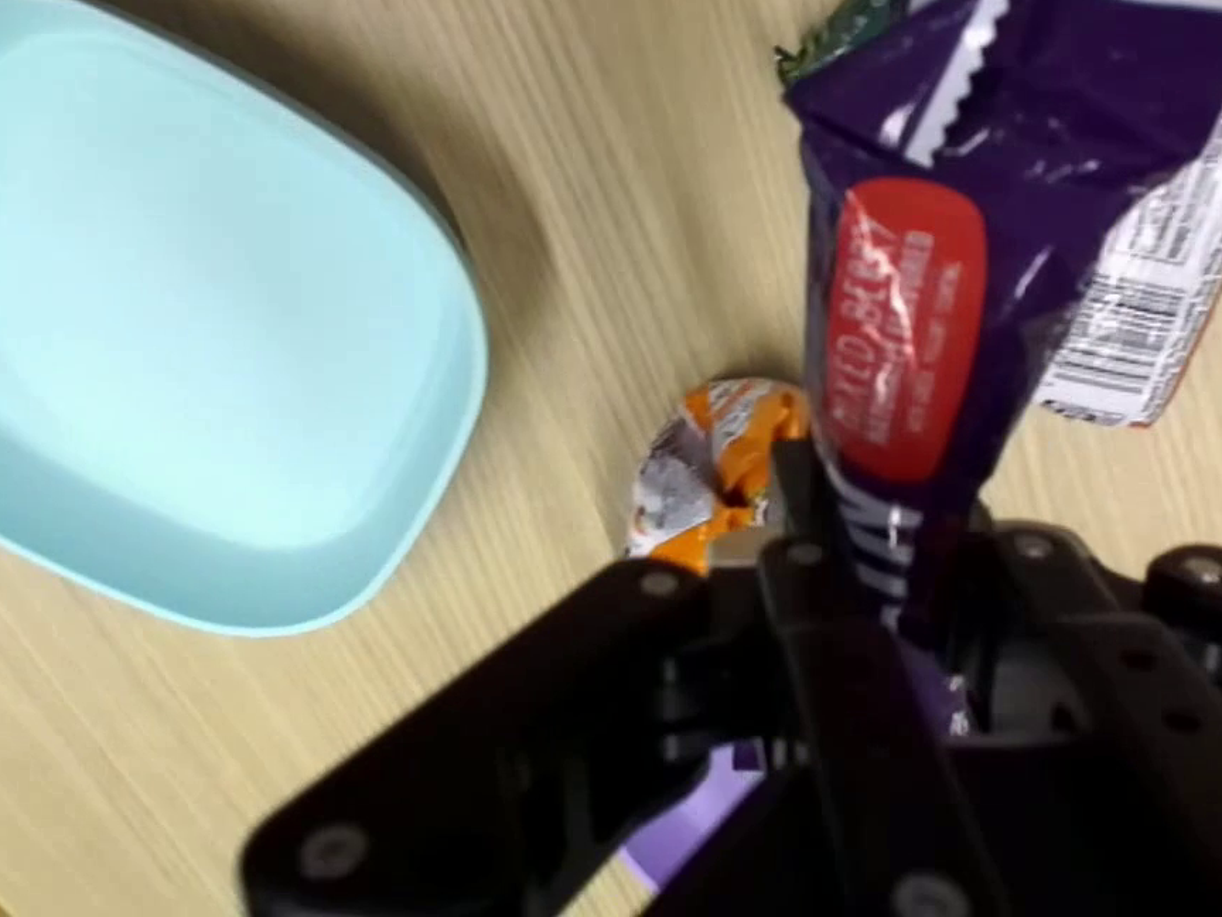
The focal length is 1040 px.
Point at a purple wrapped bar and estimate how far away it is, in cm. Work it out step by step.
Pixel: (961, 224)
Endpoints: (801, 148), (1075, 305)
Span in pixels = √((1075 - 801)² + (305 - 148)²) = 316 px
Real span ≈ 3.6 cm
Distance = focal length · real span / span in pixels = 1040 · 3.6 / 316 = 11.8 cm
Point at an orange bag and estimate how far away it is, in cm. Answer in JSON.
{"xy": [720, 479], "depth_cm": 28.7}
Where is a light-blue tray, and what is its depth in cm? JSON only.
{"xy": [156, 310], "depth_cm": 32.6}
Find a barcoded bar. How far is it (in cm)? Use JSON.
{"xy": [1151, 280], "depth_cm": 26.4}
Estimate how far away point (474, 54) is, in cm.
28.1
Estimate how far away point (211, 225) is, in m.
0.310
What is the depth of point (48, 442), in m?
0.351
